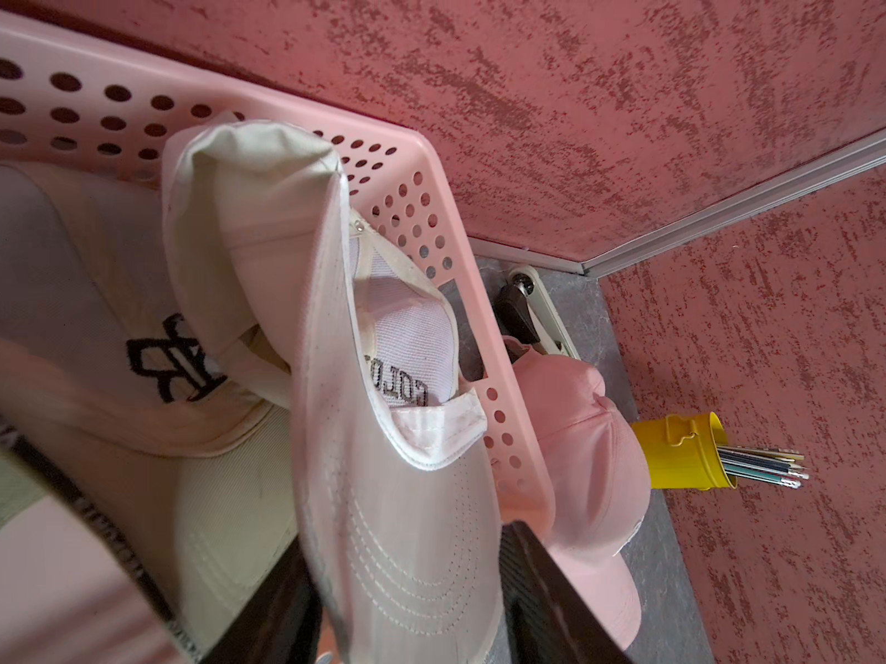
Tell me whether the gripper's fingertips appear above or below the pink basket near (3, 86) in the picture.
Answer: below
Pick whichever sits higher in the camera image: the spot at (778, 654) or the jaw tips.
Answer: the jaw tips
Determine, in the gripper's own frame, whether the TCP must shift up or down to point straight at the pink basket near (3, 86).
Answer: up
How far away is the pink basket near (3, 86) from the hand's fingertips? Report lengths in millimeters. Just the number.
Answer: 187
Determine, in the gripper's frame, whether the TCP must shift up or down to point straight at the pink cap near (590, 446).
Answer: down
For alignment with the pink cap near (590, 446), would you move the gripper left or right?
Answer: right
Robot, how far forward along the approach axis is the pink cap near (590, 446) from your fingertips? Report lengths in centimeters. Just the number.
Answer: 15.0
